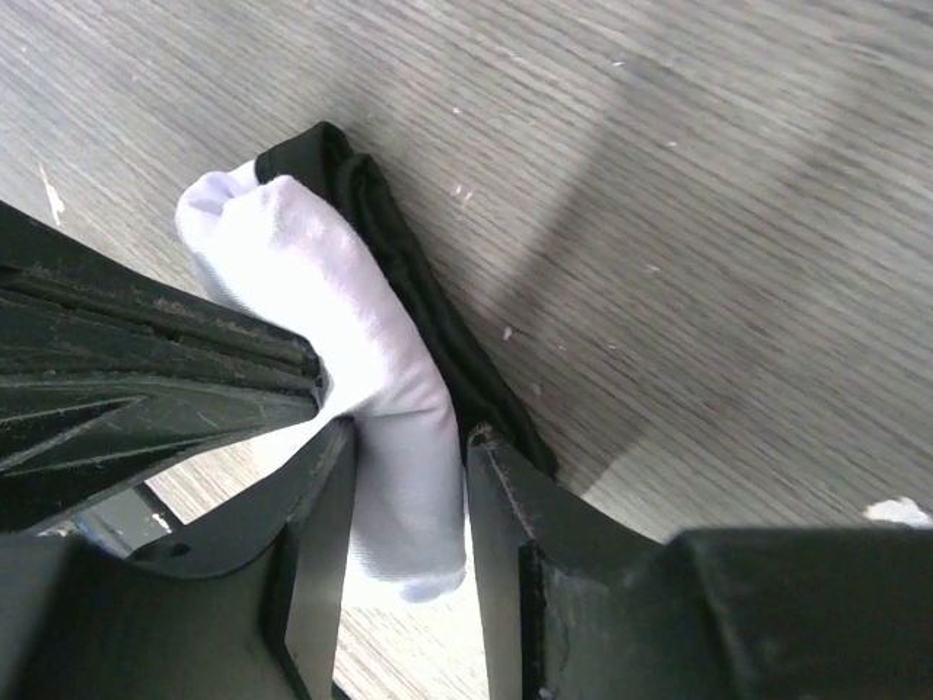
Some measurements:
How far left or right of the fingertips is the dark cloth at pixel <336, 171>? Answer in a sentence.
My estimate is 17mm to the left.

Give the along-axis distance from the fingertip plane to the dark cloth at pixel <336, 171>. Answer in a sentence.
The dark cloth at pixel <336, 171> is 47mm ahead.

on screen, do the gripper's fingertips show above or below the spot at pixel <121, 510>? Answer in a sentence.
In the picture, the gripper's fingertips are above the spot at pixel <121, 510>.

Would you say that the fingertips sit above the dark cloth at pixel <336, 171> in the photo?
No.

